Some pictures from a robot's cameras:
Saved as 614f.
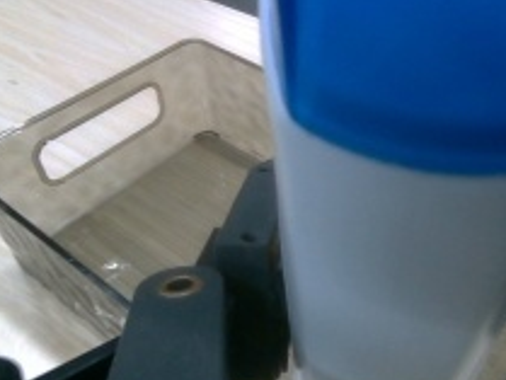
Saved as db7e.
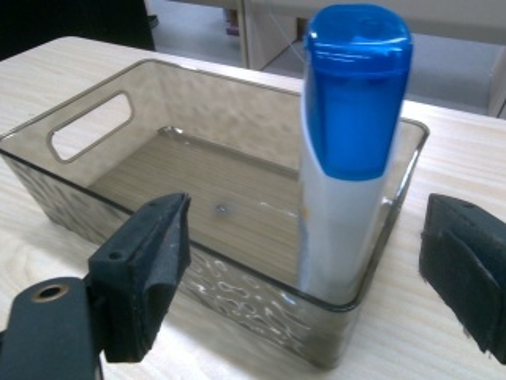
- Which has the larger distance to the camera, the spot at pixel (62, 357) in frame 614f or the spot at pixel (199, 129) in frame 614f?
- the spot at pixel (199, 129) in frame 614f
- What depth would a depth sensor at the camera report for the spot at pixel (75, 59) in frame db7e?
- approximately 533 millimetres
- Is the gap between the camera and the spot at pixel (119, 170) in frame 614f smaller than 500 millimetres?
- yep
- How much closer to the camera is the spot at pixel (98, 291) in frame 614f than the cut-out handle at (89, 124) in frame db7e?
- 177 millimetres
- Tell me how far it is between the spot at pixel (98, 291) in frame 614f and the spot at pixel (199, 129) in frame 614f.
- approximately 186 millimetres
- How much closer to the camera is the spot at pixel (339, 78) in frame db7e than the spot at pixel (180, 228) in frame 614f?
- 237 millimetres
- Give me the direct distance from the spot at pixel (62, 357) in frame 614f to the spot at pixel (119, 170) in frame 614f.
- approximately 117 millimetres
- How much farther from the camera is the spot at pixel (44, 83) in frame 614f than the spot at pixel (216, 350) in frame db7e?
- 248 millimetres
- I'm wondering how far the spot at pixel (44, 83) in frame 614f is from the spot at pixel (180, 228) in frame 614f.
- approximately 205 millimetres
